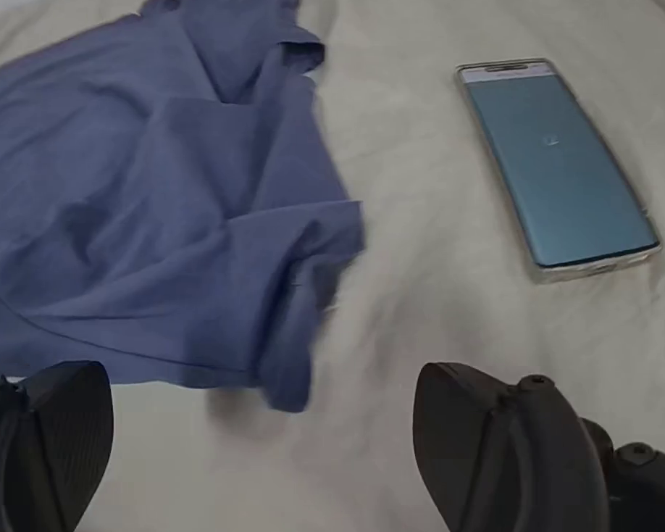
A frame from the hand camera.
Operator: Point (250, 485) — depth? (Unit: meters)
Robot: approx. 0.154 m
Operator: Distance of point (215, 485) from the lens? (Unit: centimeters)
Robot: approx. 15.4 cm
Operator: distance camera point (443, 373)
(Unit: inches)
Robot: approx. 4.5 in
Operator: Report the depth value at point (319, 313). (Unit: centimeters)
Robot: approx. 18.3 cm
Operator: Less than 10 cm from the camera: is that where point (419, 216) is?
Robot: no
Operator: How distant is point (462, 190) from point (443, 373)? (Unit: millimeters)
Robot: approx. 122 mm
